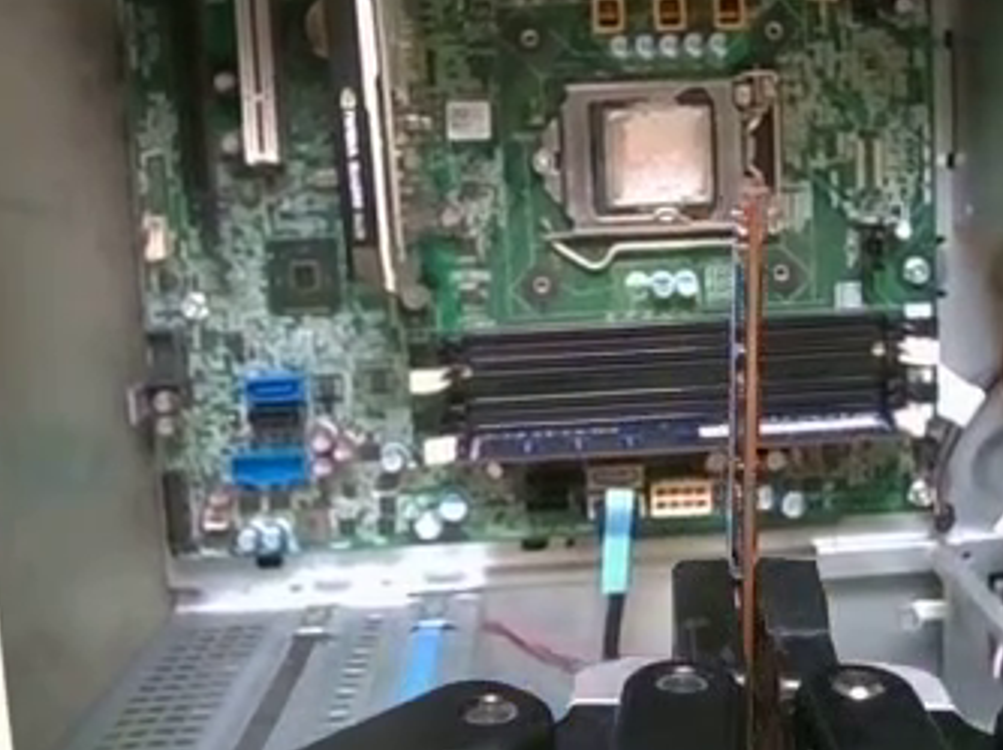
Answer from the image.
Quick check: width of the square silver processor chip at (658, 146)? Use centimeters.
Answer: 3.5 centimetres or so.
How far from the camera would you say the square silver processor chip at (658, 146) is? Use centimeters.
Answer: 36.3 centimetres or so.
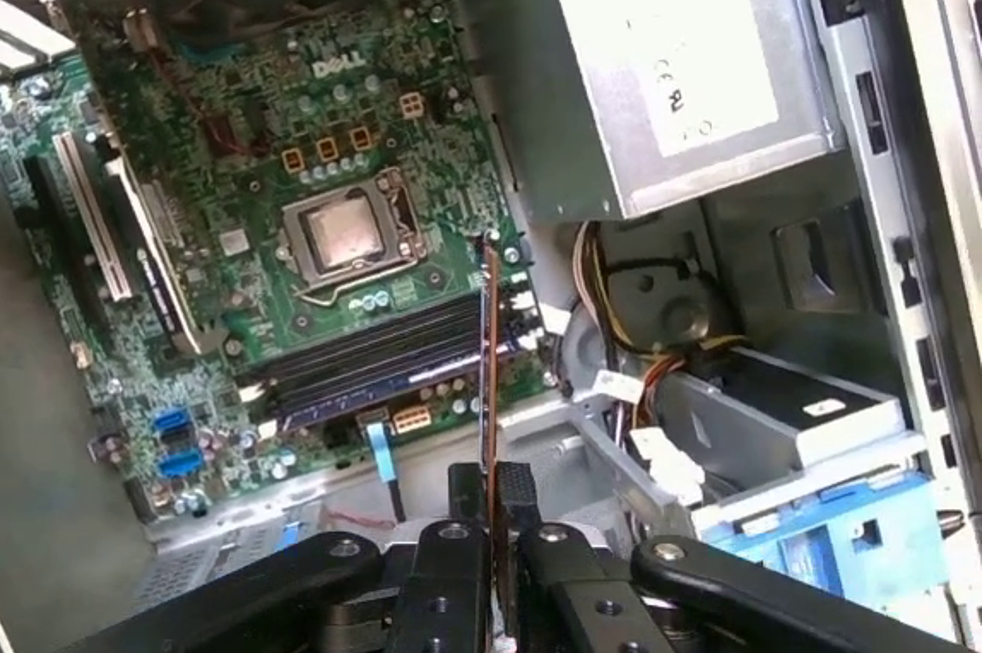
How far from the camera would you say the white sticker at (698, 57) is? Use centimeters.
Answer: 22.2 centimetres or so.
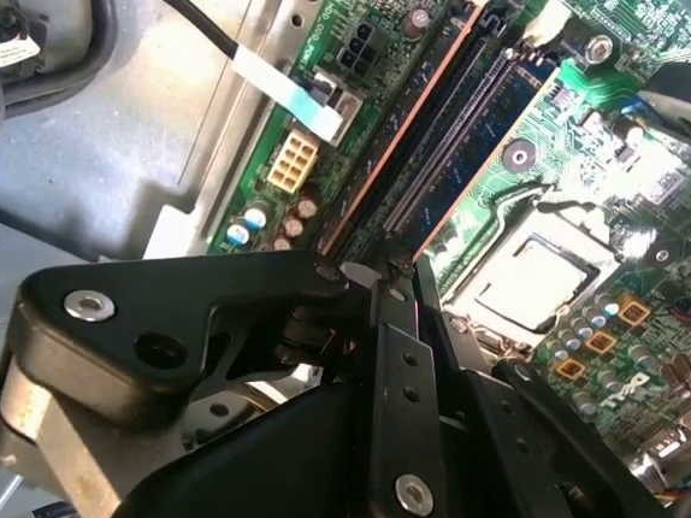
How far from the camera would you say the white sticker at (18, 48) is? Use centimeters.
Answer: 12.7 centimetres or so.
